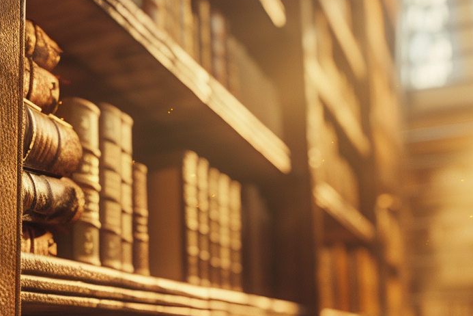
Tell me the width of the book at (87, 181) in the real world. Use m. -> 0.04
how long is the leather-bound book at (111, 186) actually, not in the image
Use m. -> 0.26
